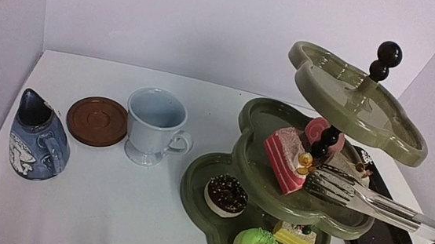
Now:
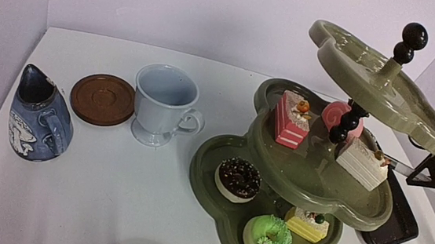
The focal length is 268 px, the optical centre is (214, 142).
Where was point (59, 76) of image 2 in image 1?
[55, 99]
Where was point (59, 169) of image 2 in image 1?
[57, 188]
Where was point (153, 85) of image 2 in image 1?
[144, 109]
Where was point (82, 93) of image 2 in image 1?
[78, 116]
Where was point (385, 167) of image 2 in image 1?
[366, 178]
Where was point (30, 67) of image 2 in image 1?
[28, 91]
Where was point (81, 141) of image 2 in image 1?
[77, 161]
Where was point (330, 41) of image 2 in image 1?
[307, 64]
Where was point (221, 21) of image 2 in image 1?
[210, 43]
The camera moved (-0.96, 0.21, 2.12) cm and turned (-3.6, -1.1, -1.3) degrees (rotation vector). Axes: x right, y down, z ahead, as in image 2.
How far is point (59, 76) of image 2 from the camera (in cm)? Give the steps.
In image 1: (55, 99)
Lens distortion: too large to triangulate
Depth by eye ~ 39.7 cm
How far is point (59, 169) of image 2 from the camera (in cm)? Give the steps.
In image 1: (57, 188)
Lens distortion: too large to triangulate
Depth by eye ~ 30.4 cm
